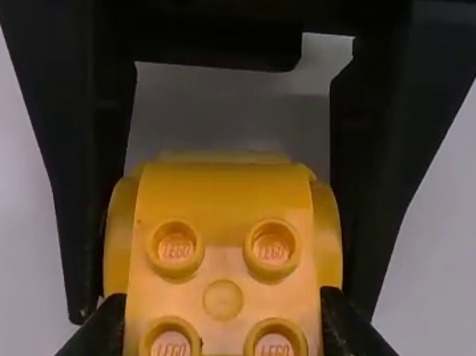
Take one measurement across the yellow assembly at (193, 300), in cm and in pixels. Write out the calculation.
Actual size ≈ 3.2 cm
Opposite edges: (125, 300), (319, 300)
Size in the image = 319 - 125 = 194 px
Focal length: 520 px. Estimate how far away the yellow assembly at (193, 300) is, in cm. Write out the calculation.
Distance = focal length × actual size / size in the image = 520 × 3.2 / 194 = 8.6 cm
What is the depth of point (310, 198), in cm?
9.5
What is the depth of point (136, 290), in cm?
8.6
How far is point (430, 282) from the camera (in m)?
0.14
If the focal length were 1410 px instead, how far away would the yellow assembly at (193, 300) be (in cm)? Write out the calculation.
Distance = focal length × actual size / size in the image = 1410 × 3.2 / 194 = 23.3 cm
